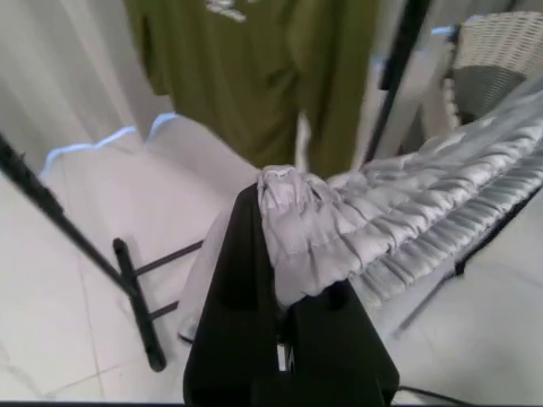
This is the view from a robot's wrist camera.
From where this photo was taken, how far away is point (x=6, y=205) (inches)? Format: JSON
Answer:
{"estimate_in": 45.3}
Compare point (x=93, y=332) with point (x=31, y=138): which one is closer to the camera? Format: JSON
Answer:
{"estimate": "point (x=93, y=332)"}
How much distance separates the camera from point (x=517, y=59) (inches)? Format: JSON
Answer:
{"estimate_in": 40.4}
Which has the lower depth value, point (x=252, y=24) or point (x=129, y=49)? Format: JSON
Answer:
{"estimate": "point (x=252, y=24)"}
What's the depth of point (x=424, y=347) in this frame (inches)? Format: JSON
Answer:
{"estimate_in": 37.4}
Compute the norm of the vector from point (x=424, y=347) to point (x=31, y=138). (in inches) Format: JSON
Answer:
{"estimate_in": 52.6}
